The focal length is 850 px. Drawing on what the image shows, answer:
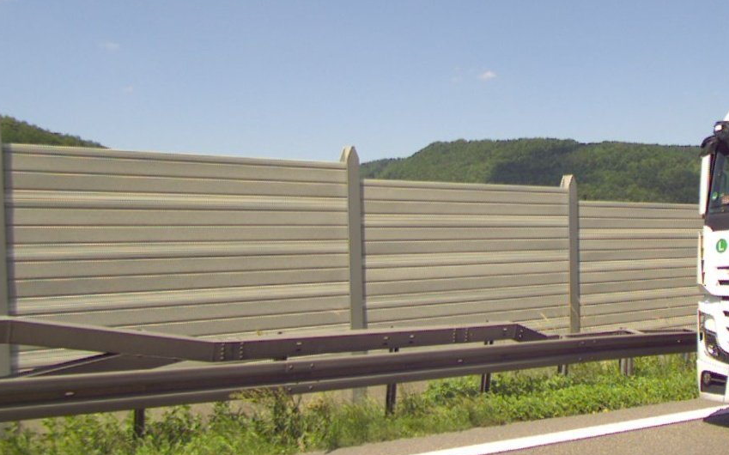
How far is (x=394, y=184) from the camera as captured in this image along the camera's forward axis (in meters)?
11.0

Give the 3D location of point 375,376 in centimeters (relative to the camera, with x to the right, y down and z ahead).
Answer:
(12, 142, 840)

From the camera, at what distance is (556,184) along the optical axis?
12.7 meters

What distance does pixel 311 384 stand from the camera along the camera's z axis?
7999 mm

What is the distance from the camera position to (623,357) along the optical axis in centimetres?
1160

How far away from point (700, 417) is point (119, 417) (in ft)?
19.2

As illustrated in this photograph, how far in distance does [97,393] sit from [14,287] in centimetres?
212

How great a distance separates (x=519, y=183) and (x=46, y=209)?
21.0 feet

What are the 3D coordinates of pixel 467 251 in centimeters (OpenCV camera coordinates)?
(144, 32, 1168)

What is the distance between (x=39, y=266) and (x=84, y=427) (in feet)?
6.72

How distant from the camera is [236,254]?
9826mm

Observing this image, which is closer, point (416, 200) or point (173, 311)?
point (173, 311)

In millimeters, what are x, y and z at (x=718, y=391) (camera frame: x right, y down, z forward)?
(3728, 1666, 8550)

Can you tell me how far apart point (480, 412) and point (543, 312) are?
381cm

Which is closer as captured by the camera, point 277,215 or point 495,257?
point 277,215

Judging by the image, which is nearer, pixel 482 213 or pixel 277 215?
pixel 277 215

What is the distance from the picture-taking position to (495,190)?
1203cm

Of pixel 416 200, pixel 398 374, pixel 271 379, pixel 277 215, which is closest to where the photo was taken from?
pixel 271 379

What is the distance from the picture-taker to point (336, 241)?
10554mm

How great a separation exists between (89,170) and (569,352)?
5646mm

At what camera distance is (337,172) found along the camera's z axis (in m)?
10.6

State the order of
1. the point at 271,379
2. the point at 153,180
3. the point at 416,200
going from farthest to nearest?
the point at 416,200 → the point at 153,180 → the point at 271,379

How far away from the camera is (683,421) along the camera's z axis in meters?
8.56
